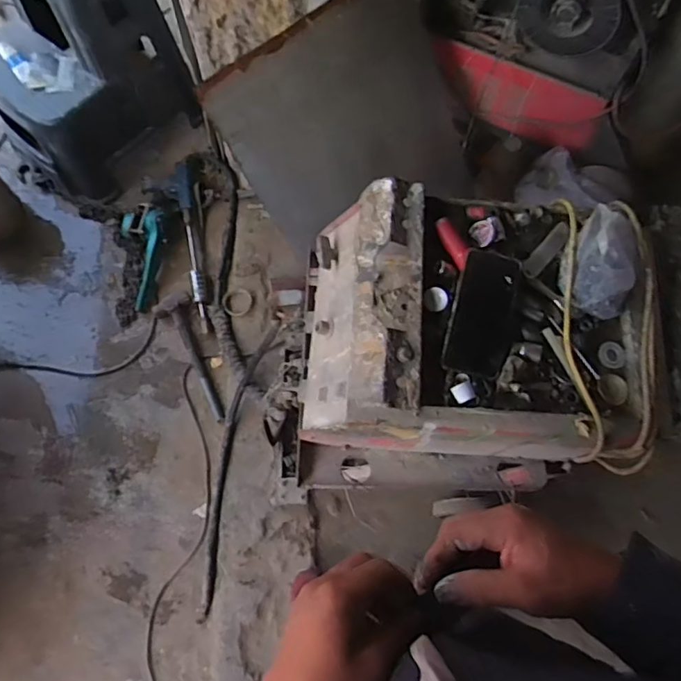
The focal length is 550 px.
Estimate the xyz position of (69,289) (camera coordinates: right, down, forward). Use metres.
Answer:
(-0.814, -0.156, 1.679)

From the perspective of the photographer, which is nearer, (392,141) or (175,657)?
(392,141)

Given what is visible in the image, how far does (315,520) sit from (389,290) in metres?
0.882

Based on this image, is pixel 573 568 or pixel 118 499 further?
pixel 118 499

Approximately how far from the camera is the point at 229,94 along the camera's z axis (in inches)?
48.00

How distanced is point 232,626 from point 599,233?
1.234 m

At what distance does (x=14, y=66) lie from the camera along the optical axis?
4.940 feet

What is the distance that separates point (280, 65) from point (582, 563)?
1169 millimetres

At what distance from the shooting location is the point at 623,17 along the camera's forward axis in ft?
4.188

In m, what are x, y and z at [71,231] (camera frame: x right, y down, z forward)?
(-0.838, -0.342, 1.739)

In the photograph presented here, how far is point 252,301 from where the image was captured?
1639 millimetres

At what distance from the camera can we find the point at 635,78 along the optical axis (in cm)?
137.4

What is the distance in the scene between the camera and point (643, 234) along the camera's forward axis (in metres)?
0.757

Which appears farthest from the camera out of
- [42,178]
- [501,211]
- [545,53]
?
[42,178]

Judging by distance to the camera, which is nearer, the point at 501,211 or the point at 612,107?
the point at 501,211

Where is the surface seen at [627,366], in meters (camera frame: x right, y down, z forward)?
(0.377, 0.034, 0.719)

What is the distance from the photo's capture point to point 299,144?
1.282 metres

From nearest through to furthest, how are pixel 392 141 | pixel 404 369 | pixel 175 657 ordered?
1. pixel 404 369
2. pixel 392 141
3. pixel 175 657

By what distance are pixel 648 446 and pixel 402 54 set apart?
3.174 feet

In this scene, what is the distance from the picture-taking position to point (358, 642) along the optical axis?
1.248ft

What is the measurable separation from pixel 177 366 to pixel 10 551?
2.023 ft

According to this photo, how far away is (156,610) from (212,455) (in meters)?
0.396

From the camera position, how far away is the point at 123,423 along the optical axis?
61.08 inches
